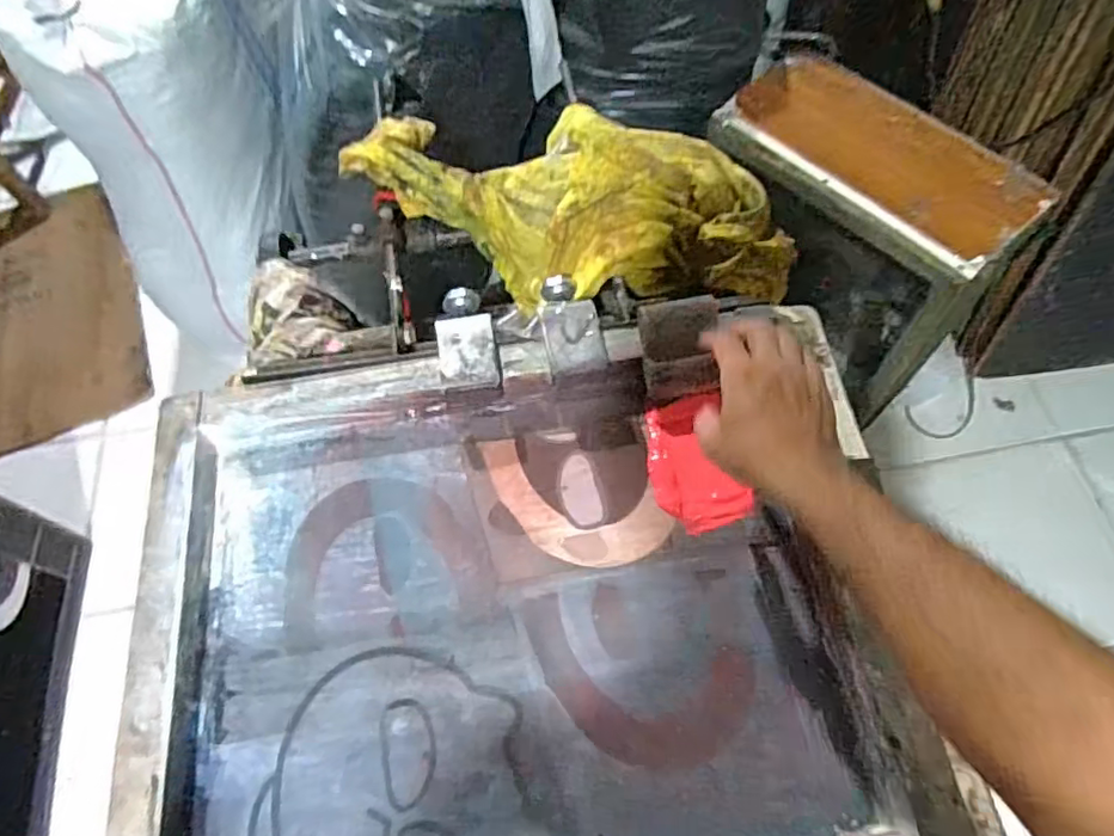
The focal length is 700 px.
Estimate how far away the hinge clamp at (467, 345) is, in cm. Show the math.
Edges: (462, 287), (471, 389)
Physical span ~ 9.7 cm
Apparent span = sqrt((471 - 462)**2 + (389 - 287)**2) = 102 px
Distance = focal length * physical span / apparent span = 700 * 9.7 / 102 = 66.6 cm
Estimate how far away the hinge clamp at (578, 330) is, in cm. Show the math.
Edges: (560, 275), (583, 384)
Physical span ~ 10.7 cm
Apparent span = sqrt((583 - 560)**2 + (384 - 275)**2) = 111 px
Distance = focal length * physical span / apparent span = 700 * 10.7 / 111 = 67.5 cm
